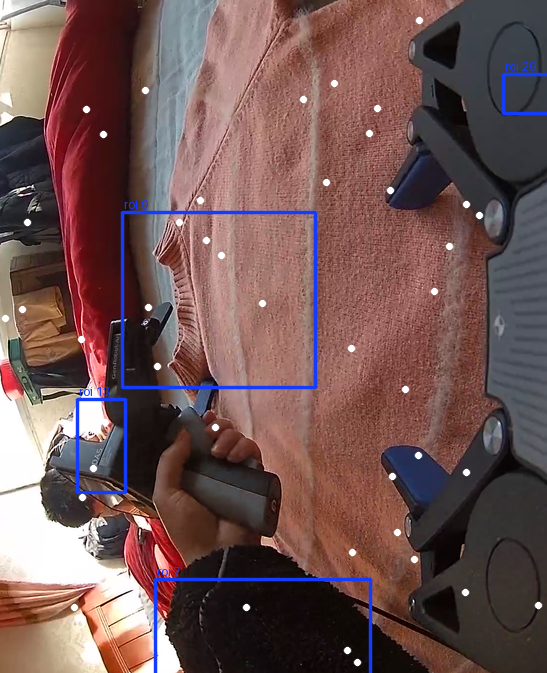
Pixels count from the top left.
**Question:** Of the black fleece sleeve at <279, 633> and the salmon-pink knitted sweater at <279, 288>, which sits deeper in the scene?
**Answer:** the salmon-pink knitted sweater

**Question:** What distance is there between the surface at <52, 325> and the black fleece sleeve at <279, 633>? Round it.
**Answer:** about 177 centimetres

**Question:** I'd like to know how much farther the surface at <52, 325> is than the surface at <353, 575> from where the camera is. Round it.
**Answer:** about 129 centimetres

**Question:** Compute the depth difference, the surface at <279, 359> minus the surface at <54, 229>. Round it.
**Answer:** about -130 centimetres

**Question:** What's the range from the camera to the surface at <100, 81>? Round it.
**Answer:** about 48 centimetres

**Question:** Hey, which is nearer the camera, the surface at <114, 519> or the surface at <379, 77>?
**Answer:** the surface at <379, 77>

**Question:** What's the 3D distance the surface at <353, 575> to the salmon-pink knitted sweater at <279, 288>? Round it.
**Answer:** about 24 centimetres

